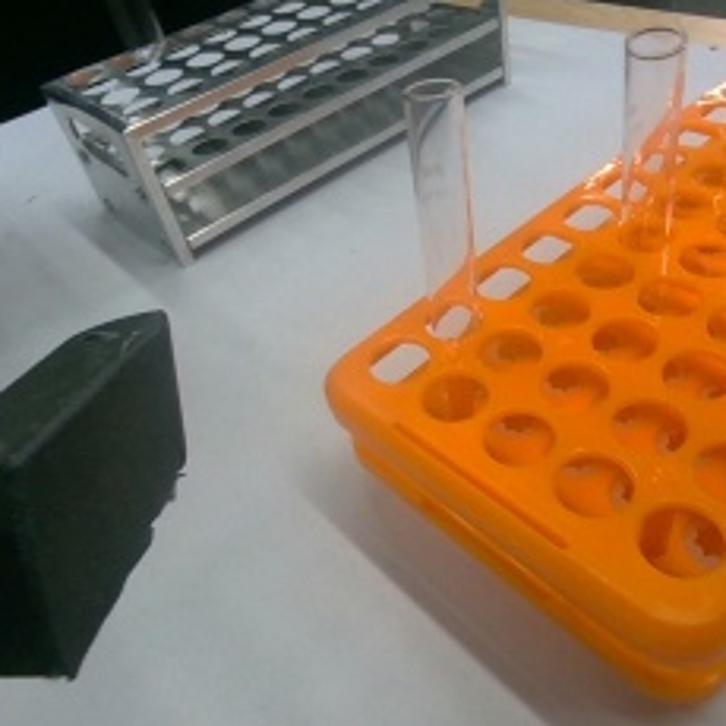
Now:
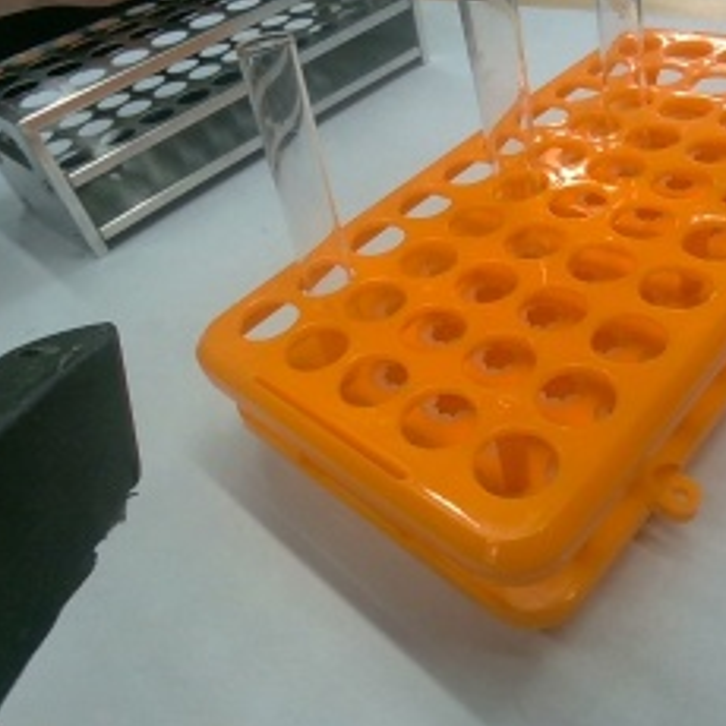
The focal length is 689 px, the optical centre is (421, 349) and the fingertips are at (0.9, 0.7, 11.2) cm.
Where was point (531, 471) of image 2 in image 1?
[673, 541]
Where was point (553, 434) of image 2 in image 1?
[718, 512]
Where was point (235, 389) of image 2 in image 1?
[366, 431]
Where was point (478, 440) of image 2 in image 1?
[639, 512]
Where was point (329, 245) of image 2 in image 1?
[456, 284]
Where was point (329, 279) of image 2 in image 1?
[451, 319]
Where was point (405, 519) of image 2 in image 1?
[564, 589]
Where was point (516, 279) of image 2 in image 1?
[655, 338]
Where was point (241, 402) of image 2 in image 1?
[362, 439]
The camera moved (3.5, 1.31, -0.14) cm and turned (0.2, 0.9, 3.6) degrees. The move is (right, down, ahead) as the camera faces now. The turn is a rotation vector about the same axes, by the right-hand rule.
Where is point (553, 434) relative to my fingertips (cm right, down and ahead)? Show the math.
Match in image 1: (718, 512)
Lens distortion: small
Without the rotation = (718, 512) rotated by (-0.2, -0.9, -3.6) degrees = (715, 495)
Shift in x = 715 - 553 = 162 px
Pixels from centre = 715 - 421 = 294 px
Depth = (focal length * move right - pixels from centre * move ahead) / shift = (689 * 3.5 - 294 * (-0.14)) / 162 = (2411.5 - (-41.16)) / 162 = 2452.66 / 162 = 15.1 cm
Right of the camera = (x - centre x) * depth / focal length = (553 - 421) * 15.1 / 689 = 2.9 cm
Down from the camera = (y - centre y) * depth / focal length = (434 - 349) * 15.1 / 689 = 1.9 cm
From the fingertips = (right, down, depth) - fingertips = (2.9, 1.9, 15.1) - (0.9, 0.7, 11.2) = (2.0, 1.2, 3.9) cm
If I closed now, would that point be between the fingertips? no
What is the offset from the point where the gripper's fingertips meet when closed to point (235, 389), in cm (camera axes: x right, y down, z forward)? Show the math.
Match in image 1: (366, 431)
Lens distortion: small
Without the rotation = (366, 431) rotated by (-0.2, -0.9, -3.6) degrees = (360, 437)
Shift in x = 360 - 235 = 125 px
Pixels from centre = 360 - 421 = -61 px
Depth = (focal length * move right - pixels from centre * move ahead) / shift = (689 * 3.5 - (-61) * (-0.14)) / 125 = (2411.5 - 8.54) / 125 = 2402.96 / 125 = 19.2 cm
Right of the camera = (x - centre x) * depth / focal length = (235 - 421) * 19.2 / 689 = -5.2 cm
Down from the camera = (y - centre y) * depth / focal length = (389 - 349) * 19.2 / 689 = 1.1 cm
From the fingertips = (right, down, depth) - fingertips = (-5.2, 1.1, 19.2) - (0.9, 0.7, 11.2) = (-6.1, 0.4, 8.0) cm
If I closed now, would that point be between the fingertips? no
